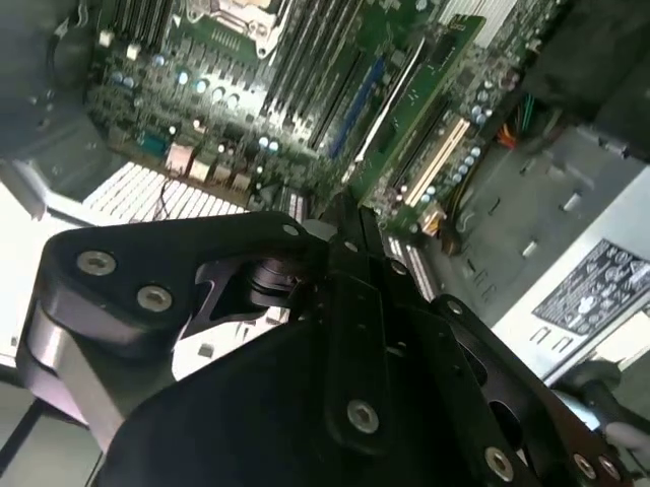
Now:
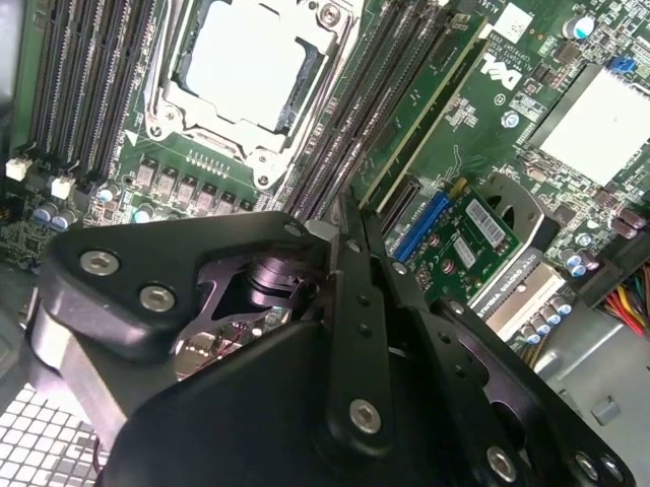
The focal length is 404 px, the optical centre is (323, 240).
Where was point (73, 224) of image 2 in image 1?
[135, 88]
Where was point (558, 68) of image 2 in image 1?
out of view
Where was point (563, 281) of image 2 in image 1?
[468, 124]
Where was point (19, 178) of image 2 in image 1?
[107, 44]
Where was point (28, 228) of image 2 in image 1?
[105, 91]
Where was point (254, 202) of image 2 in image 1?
[256, 69]
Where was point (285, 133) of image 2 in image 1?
[276, 13]
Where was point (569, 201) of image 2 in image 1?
[469, 65]
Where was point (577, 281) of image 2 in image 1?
[481, 129]
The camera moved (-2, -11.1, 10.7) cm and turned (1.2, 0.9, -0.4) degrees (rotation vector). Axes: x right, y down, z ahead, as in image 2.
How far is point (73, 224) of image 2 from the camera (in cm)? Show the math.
In image 1: (135, 88)
Lens distortion: small
Without the rotation = (135, 88) rotated by (-1.2, -0.9, 0.4) degrees = (130, 95)
Shift in y = 95 − 224 = -129 px
Pixels from centre = 95 − 240 = -145 px
Depth = (focal length × move down − pixels from centre × move ahead) / shift = (404 × (-11.1) − (-145) × 10.7) / (-129) = (-4484.4 − (-1551.5)) / (-129) = -2932.9 / (-129) = 22.7 cm
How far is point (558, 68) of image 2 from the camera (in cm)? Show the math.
In image 1: out of view, so can't triangulate
Depth by eye ≈ 18.1 cm
